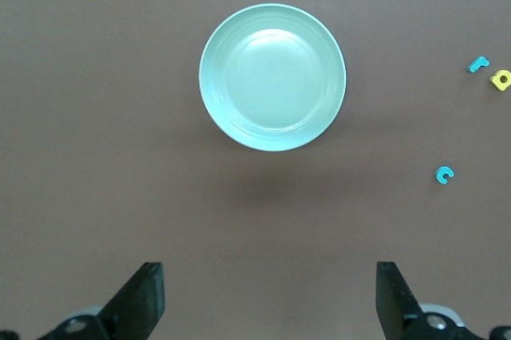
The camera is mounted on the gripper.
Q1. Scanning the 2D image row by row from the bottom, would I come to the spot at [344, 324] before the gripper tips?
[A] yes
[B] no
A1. A

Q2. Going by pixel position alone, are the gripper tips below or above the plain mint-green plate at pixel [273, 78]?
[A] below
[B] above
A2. A

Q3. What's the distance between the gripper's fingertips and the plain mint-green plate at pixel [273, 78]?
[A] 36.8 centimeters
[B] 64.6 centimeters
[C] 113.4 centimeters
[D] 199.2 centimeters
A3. A

